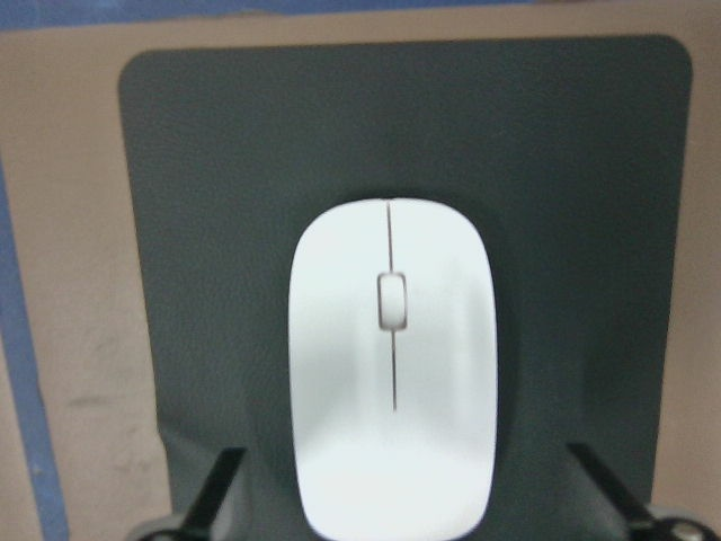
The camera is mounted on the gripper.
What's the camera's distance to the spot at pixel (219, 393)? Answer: It's 171 mm away.
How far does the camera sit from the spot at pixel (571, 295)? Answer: The depth is 165 mm.
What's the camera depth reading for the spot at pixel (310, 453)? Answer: The camera is 152 mm from the spot at pixel (310, 453).
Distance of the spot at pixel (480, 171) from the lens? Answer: 157 mm.
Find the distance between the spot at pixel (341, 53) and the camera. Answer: Estimated at 150 mm.
